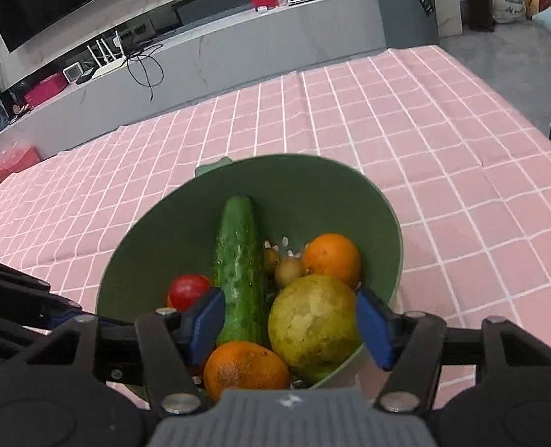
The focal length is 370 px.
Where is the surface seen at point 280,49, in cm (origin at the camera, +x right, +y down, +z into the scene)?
(1.9, -82.2, 162.3)

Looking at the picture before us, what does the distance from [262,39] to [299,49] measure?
0.182m

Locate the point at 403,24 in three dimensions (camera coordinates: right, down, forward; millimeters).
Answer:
(529, -833, 1332)

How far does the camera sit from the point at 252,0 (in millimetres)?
1597

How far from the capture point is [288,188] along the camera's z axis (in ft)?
0.943

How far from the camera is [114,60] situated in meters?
1.750

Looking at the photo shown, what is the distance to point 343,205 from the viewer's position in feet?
0.859

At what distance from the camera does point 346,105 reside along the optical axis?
1.546 feet

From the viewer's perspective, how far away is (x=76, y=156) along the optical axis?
0.660m

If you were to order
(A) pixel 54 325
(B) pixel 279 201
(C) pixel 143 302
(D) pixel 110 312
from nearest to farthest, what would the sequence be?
1. (A) pixel 54 325
2. (D) pixel 110 312
3. (C) pixel 143 302
4. (B) pixel 279 201

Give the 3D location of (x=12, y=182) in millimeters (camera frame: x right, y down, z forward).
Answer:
(-623, -90, 713)

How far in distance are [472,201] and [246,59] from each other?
62.58 inches

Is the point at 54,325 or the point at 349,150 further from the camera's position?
the point at 349,150

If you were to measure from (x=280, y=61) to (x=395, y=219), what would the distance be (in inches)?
65.29

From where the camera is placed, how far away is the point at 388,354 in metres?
0.097

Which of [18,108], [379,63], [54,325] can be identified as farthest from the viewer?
[18,108]

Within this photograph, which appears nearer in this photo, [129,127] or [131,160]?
[131,160]

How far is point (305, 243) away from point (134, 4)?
195.2 centimetres

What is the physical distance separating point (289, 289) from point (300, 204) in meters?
0.093

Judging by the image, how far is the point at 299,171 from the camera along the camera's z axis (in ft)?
0.902

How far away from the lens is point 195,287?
9.51 inches

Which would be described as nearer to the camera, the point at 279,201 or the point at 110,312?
the point at 110,312

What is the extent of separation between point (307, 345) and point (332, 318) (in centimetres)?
2.0
